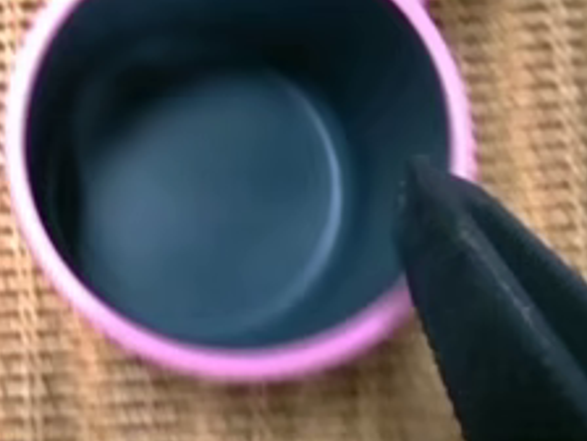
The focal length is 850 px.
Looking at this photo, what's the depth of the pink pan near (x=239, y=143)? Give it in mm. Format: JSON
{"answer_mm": 217}
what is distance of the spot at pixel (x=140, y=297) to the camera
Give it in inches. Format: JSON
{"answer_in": 8.2}
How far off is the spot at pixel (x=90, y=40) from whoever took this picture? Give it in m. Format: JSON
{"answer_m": 0.185}
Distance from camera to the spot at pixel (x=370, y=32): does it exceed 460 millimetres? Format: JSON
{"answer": false}
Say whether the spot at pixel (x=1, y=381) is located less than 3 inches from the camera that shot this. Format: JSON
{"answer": false}
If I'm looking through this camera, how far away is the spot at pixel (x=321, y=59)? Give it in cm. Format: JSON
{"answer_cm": 20.4}
